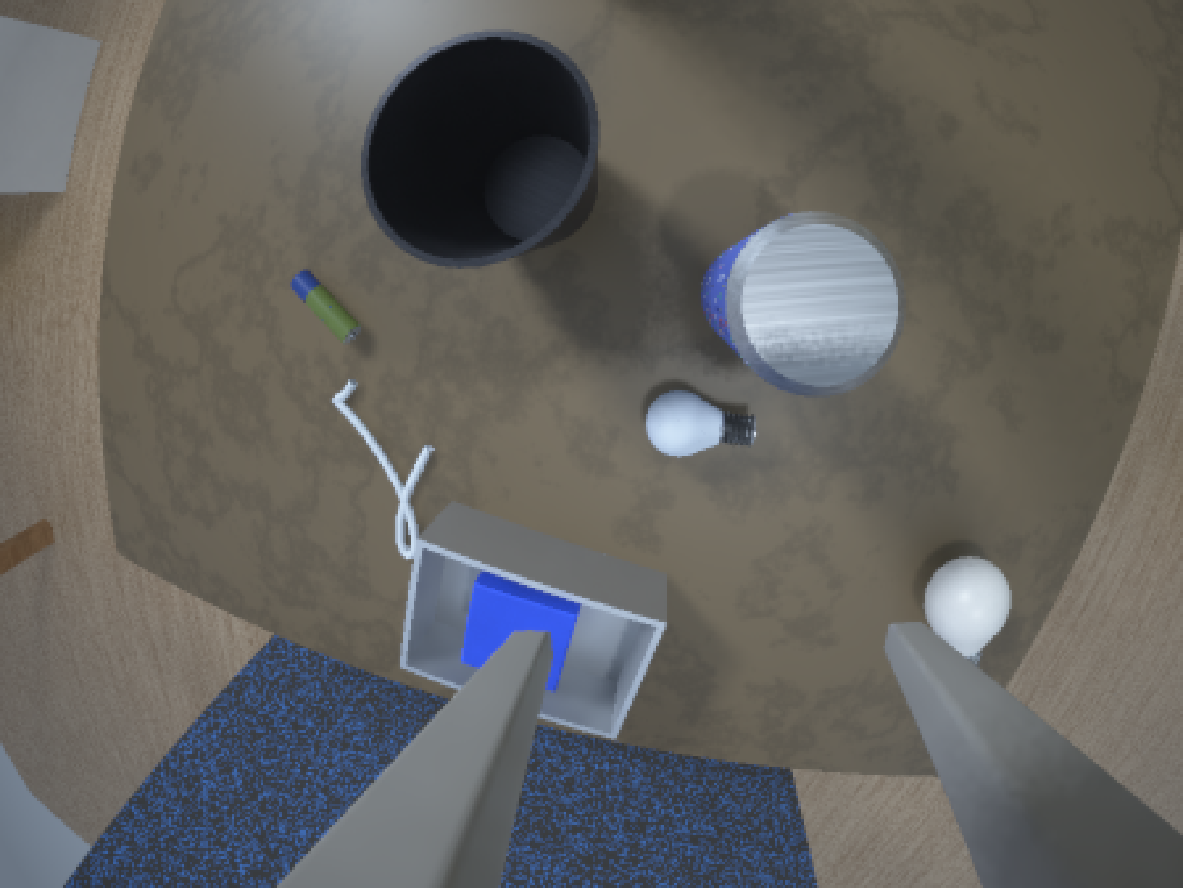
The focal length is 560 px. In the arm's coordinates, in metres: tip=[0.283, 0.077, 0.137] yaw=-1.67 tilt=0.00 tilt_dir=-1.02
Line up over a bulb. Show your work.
Bulb: pixel (694, 425)
Where the gripper would land: (694, 439)
Offset right in the image ≈ 0.000 m
Offset up in the image ≈ 0.006 m
Image right, in the arm's axes = (cos(yaw), sin(yaw)) = (cos(-1.67), sin(-1.67)) = (-0.099, -0.995)
Image up, in the arm's axes = (-sin(yaw), cos(yaw)) = (0.995, -0.099)
Move = offset right · image right + offset up · image up = 0.000 · (-0.099, -0.995) + 0.006 · (0.995, -0.099) = (0.006, -0.001) m
Target = tip + move = (0.283, 0.077) + (0.006, -0.001) = (0.289, 0.076) m
Distance to move = √(0.006² + (-0.001)²) = 0.006 m
Lined up already (within 0.02 m)? 0.006 < 0.02, so yes
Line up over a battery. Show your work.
Battery: pixel (325, 306)
Where the gripper would land: (694, 439)
Offset right in the image ≈ -0.198 m
Offset up in the image ≈ 0.072 m
Image right, in the arm's axes = (cos(yaw), sin(yaw)) = (cos(-1.67), sin(-1.67)) = (-0.099, -0.995)
Image up, in the arm's axes = (-sin(yaw), cos(yaw)) = (0.995, -0.099)
Move = offset right · image right + offset up · image up = -0.198 · (-0.099, -0.995) + 0.072 · (0.995, -0.099) = (0.091, 0.190) m
Target = tip + move = (0.283, 0.077) + (0.091, 0.190) = (0.374, 0.267) m
Distance to move = √(0.091² + 0.190²) = 0.211 m
Lined up already (within 0.02 m)? 0.211 ≥ 0.02, so no
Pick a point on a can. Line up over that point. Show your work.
Can: pixel (807, 304)
Where the gripper would land: (694, 439)
Offset right in the image ≈ 0.026 m
Offset up in the image ≈ 0.067 m
Image right, in the arm's axes = (cos(yaw), sin(yaw)) = (cos(-1.67), sin(-1.67)) = (-0.099, -0.995)
Image up, in the arm's axes = (-sin(yaw), cos(yaw)) = (0.995, -0.099)
Move = offset right · image right + offset up · image up = 0.026 · (-0.099, -0.995) + 0.067 · (0.995, -0.099) = (0.064, -0.033) m
Target = tip + move = (0.283, 0.077) + (0.064, -0.033) = (0.347, 0.044) m
Distance to move = √(0.064² + (-0.033)²) = 0.072 m
Lined up already (within 0.02 m)? 0.072 ≥ 0.02, so no
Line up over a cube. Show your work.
Cube: pixel (509, 612)
Where the gripper would land: (694, 439)
Offset right in the image ≈ -0.090 m
Offset up in the image ≈ -0.080 m
Image right, in the arm's axes = (cos(yaw), sin(yaw)) = (cos(-1.67), sin(-1.67)) = (-0.099, -0.995)
Image up, in the arm's axes = (-sin(yaw), cos(yaw)) = (0.995, -0.099)
Move = offset right · image right + offset up · image up = -0.090 · (-0.099, -0.995) + (-0.080) · (0.995, -0.099) = (-0.071, 0.097) m
Target = tip + move = (0.283, 0.077) + (-0.071, 0.097) = (0.212, 0.174) m
Distance to move = √((-0.071)² + 0.097²) = 0.120 m
Lined up already (within 0.02 m)? 0.120 ≥ 0.02, so no
